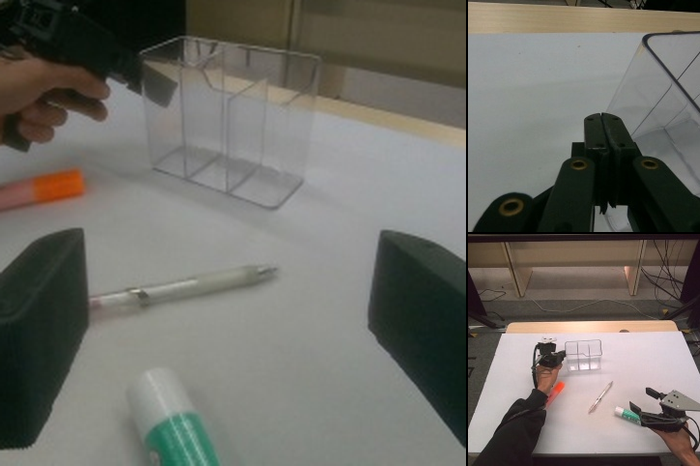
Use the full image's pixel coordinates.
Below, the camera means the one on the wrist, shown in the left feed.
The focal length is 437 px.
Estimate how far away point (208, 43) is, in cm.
35.4
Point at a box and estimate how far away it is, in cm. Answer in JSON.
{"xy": [230, 120], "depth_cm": 31.1}
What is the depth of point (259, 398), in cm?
21.0
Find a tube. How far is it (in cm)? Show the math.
Location: (174, 428)
Opposite edges: (137, 437), (196, 411)
Size in the image = sqrt((196 - 137)^2 + (437 - 411)^2) = 64 px
Actual size: about 2.7 cm
Distance = focal length * actual size / size in the image = 437 * 2.7 / 64 = 18.4 cm
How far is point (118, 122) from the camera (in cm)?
47.4
